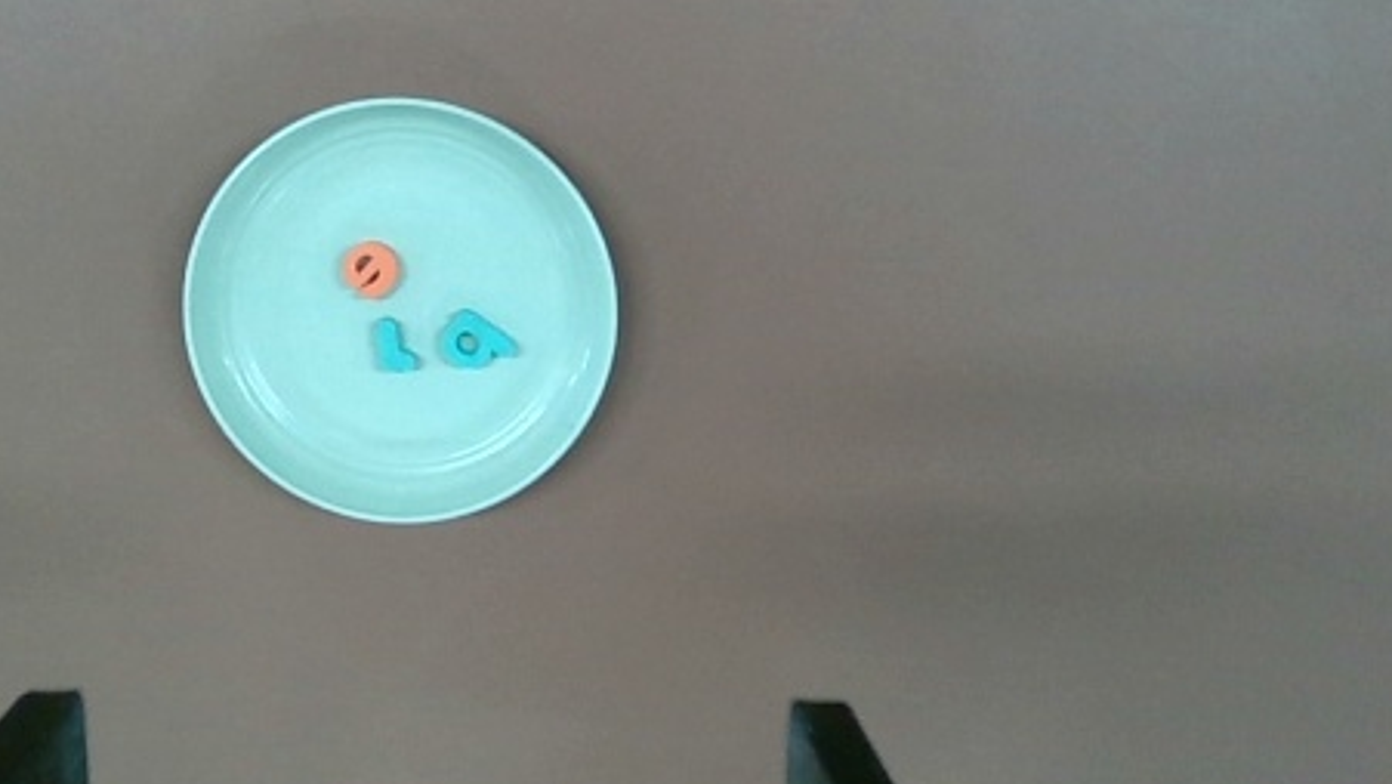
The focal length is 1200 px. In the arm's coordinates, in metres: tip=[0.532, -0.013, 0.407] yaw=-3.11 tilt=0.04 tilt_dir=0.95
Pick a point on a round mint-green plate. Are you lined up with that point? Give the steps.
Round mint-green plate: pixel (310, 381)
Where the gripper would land: (516, 293)
Error right in the image ≈ -0.098 m
Error up in the image ≈ -0.042 m
Image right, in the arm's axes = (cos(yaw), sin(yaw)) = (cos(-3.11), sin(-3.11)) = (-1.000, -0.032)
Image up, in the arm's axes = (-sin(yaw), cos(yaw)) = (0.032, -1.000)
Move = error right × image right + error up × image up = -0.098 × (-1.000, -0.032) + (-0.042) × (0.032, -1.000) = (0.097, 0.045) m
New position = tip + move = (0.532, -0.013) + (0.097, 0.045) = (0.629, 0.032) m
Distance to move = √(0.097² + 0.045²) = 0.107 m
Lined up (within 0.02 m)? 0.107 ≥ 0.02, so no
